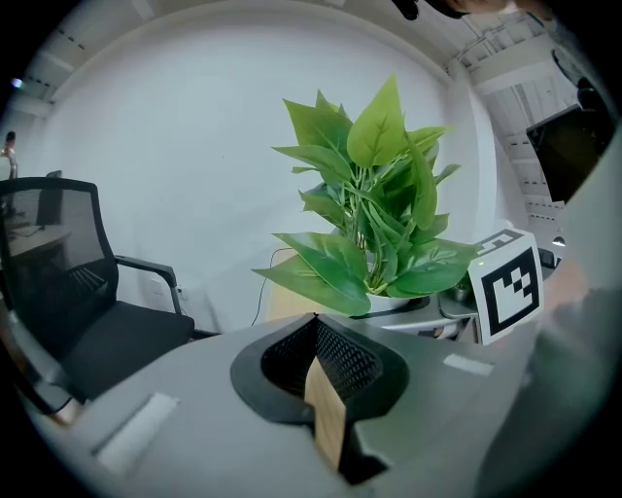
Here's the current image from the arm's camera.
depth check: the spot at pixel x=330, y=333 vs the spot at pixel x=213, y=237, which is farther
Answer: The spot at pixel x=213, y=237.
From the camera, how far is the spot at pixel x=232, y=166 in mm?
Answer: 603 mm.
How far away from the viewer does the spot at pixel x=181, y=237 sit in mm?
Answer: 631 mm.
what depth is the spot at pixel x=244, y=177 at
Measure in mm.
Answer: 626 mm.
